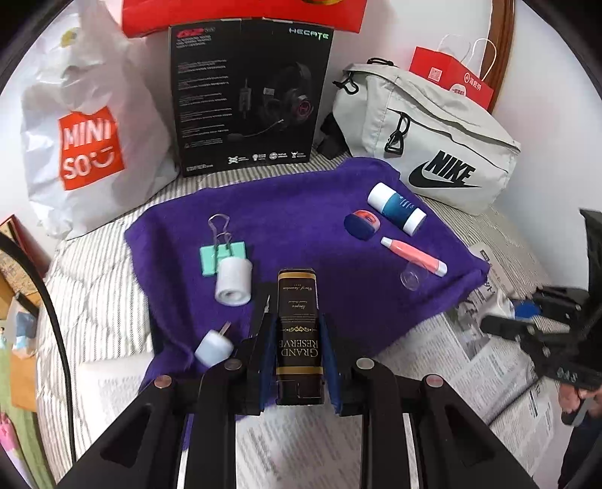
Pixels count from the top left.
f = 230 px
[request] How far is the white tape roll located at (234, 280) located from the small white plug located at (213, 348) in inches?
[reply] 2.2
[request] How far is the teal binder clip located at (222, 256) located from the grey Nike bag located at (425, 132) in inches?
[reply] 13.0
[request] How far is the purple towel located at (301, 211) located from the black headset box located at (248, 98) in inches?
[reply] 6.8
